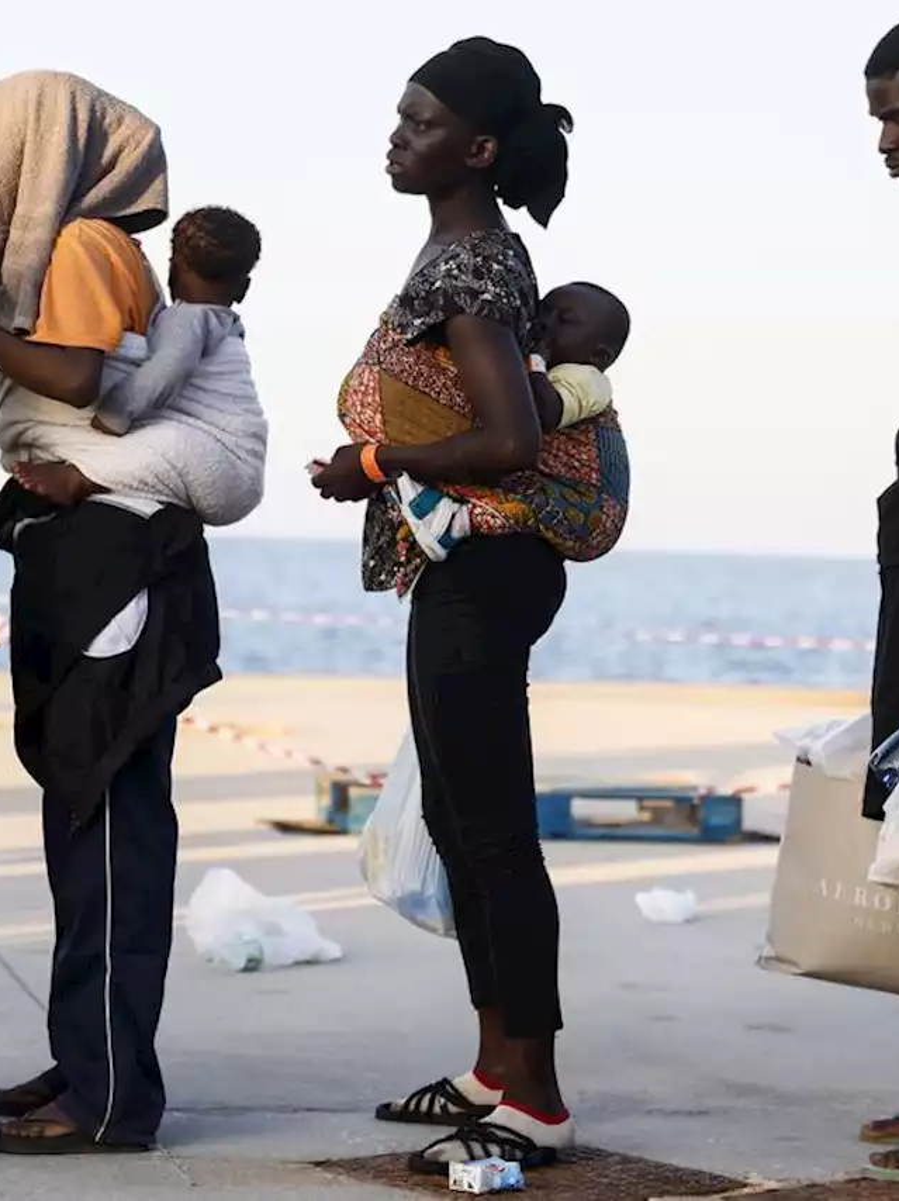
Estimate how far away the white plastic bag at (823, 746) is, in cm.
498.0
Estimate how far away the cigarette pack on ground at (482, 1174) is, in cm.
434.8
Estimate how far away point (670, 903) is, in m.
7.891
